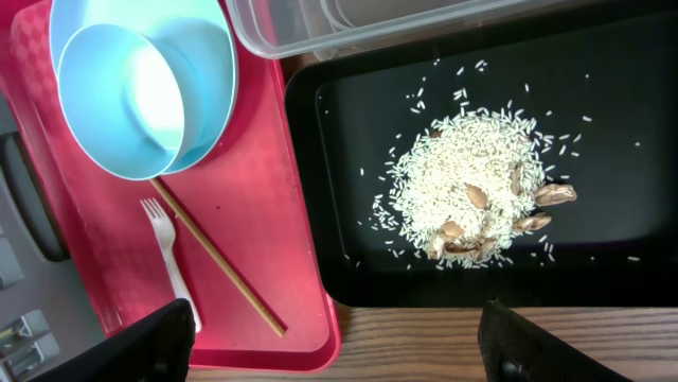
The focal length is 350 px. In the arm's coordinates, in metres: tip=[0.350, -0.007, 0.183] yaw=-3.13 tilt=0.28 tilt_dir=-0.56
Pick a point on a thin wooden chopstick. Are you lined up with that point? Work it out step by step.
Thin wooden chopstick: pixel (269, 318)
Spot straight below the gripper: (393, 169)
Gap right in the image: about -0.116 m
Gap up in the image: about -0.162 m
Image right, in the arm's axes = (cos(yaw), sin(yaw)) = (cos(-3.13), sin(-3.13)) = (-1.000, -0.012)
Image up, in the arm's axes = (-sin(yaw), cos(yaw)) = (0.012, -1.000)
Move = gap right * image right + gap up * image up = -0.116 * (-1.000, -0.012) + (-0.162) * (0.012, -1.000) = (0.114, 0.163) m
Target = tip + move = (0.350, -0.007) + (0.114, 0.163) = (0.464, 0.156) m
Distance to move = sqrt(0.114^2 + 0.163^2) = 0.199 m
Lined up (within 0.02 m)? 0.199 >= 0.02, so no
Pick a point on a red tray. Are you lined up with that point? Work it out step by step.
Red tray: pixel (238, 191)
Spot straight below the gripper: (393, 169)
Gap right in the image: about -0.138 m
Gap up in the image: about -0.028 m
Image right, in the arm's axes = (cos(yaw), sin(yaw)) = (cos(-3.13), sin(-3.13)) = (-1.000, -0.012)
Image up, in the arm's axes = (-sin(yaw), cos(yaw)) = (0.012, -1.000)
Move = gap right * image right + gap up * image up = -0.138 * (-1.000, -0.012) + (-0.028) * (0.012, -1.000) = (0.138, 0.030) m
Target = tip + move = (0.350, -0.007) + (0.138, 0.030) = (0.488, 0.023) m
Distance to move = sqrt(0.138^2 + 0.030^2) = 0.141 m
Lined up (within 0.02 m)? 0.141 >= 0.02, so no
